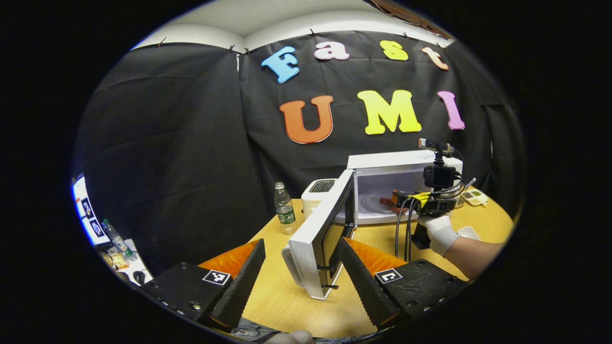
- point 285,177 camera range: 890mm
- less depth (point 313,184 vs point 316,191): point 316,191
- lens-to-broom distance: not visible
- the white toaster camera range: 533mm
